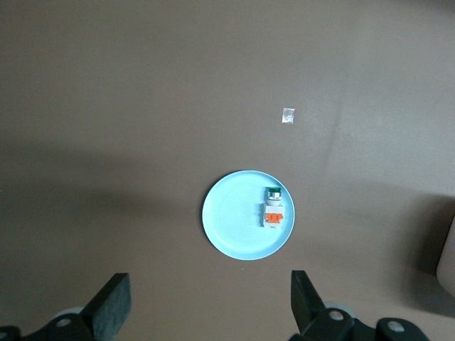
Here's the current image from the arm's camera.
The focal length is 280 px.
The distance from the fingertips to the small pale scrap at column 287, row 116 is 17in.
Along the gripper's pointing direction, the light blue plate at column 231, row 220 lies ahead of the fingertips by 16in.
